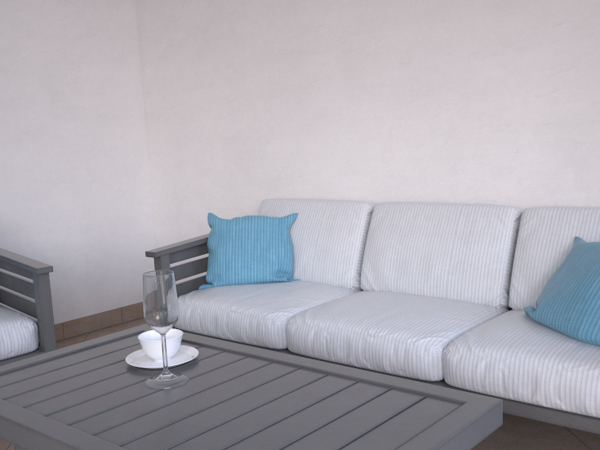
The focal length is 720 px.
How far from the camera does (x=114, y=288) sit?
425 centimetres

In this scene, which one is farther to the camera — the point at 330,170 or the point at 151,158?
the point at 151,158

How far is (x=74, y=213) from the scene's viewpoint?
403cm

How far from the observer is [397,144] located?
3278 mm

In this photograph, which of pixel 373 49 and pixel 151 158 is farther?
pixel 151 158

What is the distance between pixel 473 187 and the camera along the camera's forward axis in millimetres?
3066

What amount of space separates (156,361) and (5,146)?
2179mm

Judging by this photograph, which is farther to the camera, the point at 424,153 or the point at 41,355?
the point at 424,153

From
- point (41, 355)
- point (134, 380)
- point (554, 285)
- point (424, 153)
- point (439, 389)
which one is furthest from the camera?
point (424, 153)

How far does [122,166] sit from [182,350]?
7.88ft

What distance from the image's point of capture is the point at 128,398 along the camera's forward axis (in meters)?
1.74

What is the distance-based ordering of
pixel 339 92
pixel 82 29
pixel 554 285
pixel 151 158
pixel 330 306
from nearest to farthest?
pixel 554 285, pixel 330 306, pixel 339 92, pixel 82 29, pixel 151 158

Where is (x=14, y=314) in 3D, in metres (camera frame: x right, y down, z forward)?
(-1.19, 0.37, 2.98)

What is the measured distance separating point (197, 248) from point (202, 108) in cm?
101

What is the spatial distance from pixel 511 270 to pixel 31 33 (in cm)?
270

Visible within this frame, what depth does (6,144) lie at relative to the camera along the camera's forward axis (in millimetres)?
3704

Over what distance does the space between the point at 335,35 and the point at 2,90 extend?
1.71 metres

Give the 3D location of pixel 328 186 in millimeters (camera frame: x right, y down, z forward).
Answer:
(140, -187, 3554)

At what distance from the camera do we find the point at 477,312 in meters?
2.66

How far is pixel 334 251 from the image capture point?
3.22 m

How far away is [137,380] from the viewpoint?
1863 millimetres

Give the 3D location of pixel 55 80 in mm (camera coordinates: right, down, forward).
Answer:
(-1316, -778, 3906)

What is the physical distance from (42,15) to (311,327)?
2.35 meters
